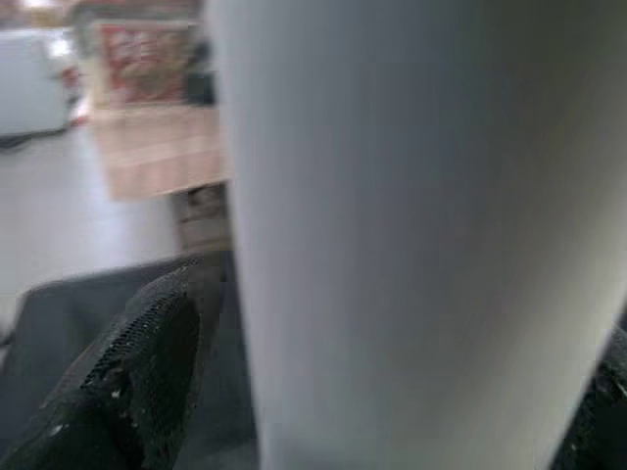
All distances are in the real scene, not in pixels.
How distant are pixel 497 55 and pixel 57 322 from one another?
0.404 m

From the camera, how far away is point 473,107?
35 millimetres

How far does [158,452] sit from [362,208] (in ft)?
0.181

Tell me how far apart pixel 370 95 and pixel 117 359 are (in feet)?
0.179

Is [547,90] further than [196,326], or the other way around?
[196,326]

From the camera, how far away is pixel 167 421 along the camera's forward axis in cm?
6.8

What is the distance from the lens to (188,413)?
7.3 centimetres

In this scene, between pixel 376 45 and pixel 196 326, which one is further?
pixel 196 326

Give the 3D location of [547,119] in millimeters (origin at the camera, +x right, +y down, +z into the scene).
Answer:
(21, -10, 35)

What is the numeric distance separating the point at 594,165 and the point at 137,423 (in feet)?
0.230

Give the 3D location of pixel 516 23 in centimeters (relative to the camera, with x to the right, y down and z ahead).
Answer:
(1.6, -1.7, 3.2)

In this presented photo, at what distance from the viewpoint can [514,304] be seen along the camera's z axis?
0.045 metres

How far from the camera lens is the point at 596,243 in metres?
0.043

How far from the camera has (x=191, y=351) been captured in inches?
2.96

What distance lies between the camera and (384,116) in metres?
0.037

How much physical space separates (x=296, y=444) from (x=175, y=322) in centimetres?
3.0

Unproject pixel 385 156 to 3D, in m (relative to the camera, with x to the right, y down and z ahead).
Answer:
(0.007, -0.007, 0.038)

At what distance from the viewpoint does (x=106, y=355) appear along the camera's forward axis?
0.062 m

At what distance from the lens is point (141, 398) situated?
0.063 m

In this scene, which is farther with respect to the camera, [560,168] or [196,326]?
[196,326]
